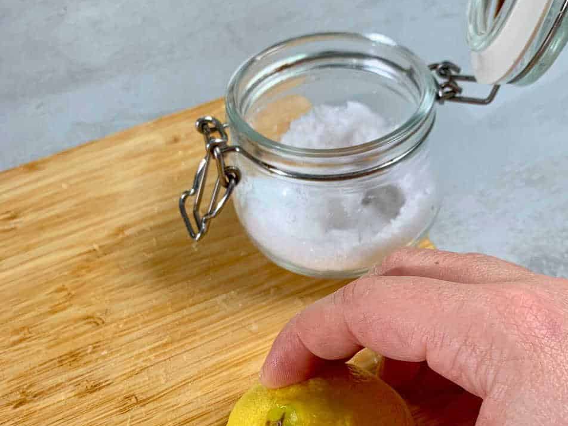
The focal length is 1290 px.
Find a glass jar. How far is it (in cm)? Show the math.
Position in the image: (338, 179)
Edges: (333, 35), (333, 275)
Size in the image = 275 - 35 = 240 px
Real size: about 9.5 cm
Distance = focal length * real size / size in the image = 1290 * 9.5 / 240 = 51.1 cm
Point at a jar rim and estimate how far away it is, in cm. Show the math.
Position in the image: (336, 152)
Edges: (227, 111), (436, 98)
Size in the image = sqrt((436 - 227)^2 + (111 - 98)^2) = 209 px
Real size: about 7.9 cm
Distance = focal length * real size / size in the image = 1290 * 7.9 / 209 = 48.8 cm
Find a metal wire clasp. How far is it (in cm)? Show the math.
Position in the image: (222, 178)
Edges: (197, 239), (221, 122)
Size in the image = sqrt((221 - 197)^2 + (239 - 122)^2) = 119 px
Real size: about 4.7 cm
Distance = focal length * real size / size in the image = 1290 * 4.7 / 119 = 50.9 cm
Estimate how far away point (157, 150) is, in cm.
57.4
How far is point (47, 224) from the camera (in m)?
0.545
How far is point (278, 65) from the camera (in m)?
0.533
